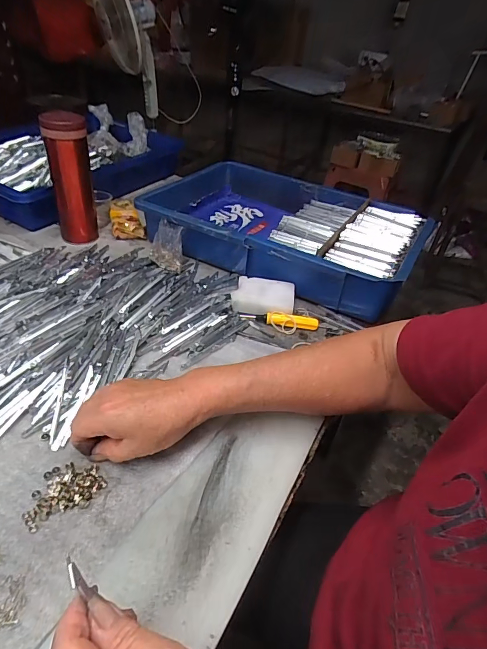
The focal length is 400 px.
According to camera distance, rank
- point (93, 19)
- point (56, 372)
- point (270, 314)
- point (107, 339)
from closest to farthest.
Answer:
point (56, 372)
point (107, 339)
point (270, 314)
point (93, 19)

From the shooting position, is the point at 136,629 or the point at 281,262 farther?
the point at 281,262

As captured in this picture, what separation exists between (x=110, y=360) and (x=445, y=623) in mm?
352

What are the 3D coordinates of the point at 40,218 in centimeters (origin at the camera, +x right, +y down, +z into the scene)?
(-33.5, -17.5, 65.3)

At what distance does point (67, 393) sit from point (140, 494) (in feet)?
0.43

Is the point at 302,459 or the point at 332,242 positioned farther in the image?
the point at 332,242

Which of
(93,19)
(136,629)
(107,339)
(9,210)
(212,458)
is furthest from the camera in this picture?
(93,19)

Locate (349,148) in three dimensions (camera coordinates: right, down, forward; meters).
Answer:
(0.394, -0.657, 1.478)

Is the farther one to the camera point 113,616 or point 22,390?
point 22,390

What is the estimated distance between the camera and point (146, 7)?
1492 millimetres

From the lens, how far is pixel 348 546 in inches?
14.65

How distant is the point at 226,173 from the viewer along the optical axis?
77.6 centimetres

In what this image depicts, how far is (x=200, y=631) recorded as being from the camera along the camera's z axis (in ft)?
0.85

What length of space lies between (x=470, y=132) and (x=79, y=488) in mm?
1872

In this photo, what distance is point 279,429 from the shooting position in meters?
0.39

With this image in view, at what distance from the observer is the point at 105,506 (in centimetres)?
32.2

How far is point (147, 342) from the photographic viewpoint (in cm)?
46.4

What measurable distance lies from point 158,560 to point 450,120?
1.74 metres

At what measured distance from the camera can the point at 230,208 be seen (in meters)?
0.79

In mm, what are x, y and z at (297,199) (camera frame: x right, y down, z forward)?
(108, -249, 788)

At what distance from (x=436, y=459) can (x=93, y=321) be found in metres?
0.37

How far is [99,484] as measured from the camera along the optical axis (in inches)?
13.15

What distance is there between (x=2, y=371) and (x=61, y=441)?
0.318 ft
